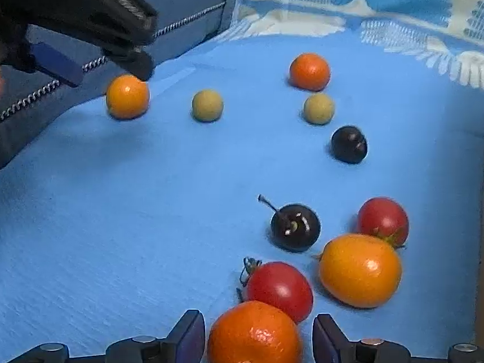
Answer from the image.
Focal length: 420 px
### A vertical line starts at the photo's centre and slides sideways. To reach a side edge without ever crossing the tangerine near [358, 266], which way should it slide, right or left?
left

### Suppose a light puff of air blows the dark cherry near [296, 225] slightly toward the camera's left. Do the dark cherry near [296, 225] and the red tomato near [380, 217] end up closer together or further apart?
further apart

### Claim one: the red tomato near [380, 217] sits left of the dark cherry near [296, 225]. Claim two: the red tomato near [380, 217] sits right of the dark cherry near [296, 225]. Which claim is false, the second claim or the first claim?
the first claim

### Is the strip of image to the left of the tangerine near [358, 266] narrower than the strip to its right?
no

